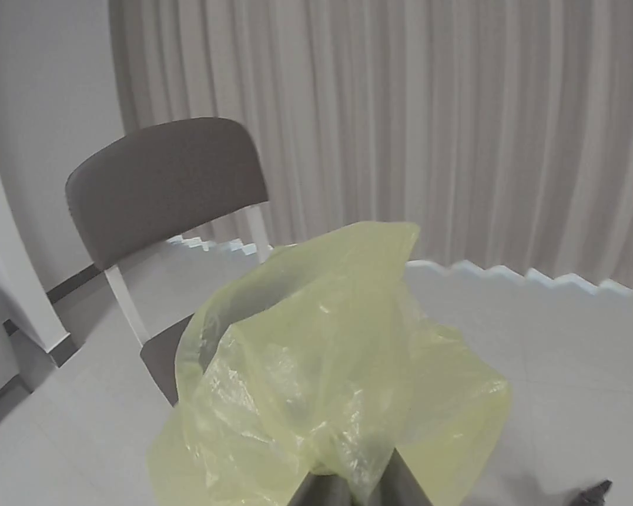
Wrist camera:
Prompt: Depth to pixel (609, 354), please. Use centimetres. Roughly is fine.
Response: It's about 79 cm away.

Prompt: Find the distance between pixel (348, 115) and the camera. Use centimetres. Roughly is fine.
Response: Around 143 cm.

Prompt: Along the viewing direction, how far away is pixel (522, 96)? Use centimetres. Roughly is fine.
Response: Its depth is about 104 cm.

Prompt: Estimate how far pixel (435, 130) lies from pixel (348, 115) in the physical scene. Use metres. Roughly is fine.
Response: Looks like 0.43 m.

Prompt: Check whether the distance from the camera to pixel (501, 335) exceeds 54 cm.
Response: yep

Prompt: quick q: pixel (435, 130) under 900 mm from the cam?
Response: nope

